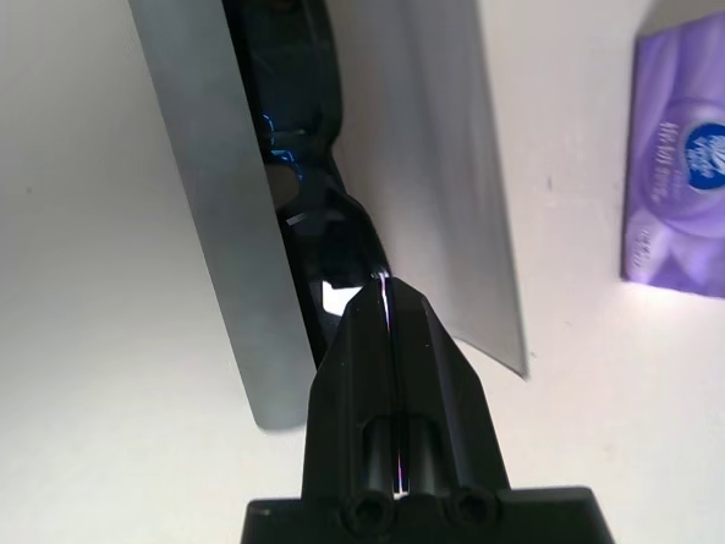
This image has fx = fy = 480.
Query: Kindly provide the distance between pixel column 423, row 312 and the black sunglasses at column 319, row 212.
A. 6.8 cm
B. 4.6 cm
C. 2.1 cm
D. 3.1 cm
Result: B
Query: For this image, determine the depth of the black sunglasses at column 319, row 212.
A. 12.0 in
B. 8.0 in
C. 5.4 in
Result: C
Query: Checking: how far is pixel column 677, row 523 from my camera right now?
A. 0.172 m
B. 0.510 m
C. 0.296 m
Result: C
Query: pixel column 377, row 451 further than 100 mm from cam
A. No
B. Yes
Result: A
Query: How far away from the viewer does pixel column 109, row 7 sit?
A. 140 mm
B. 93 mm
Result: A
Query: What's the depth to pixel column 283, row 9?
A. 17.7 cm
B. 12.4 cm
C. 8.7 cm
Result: B
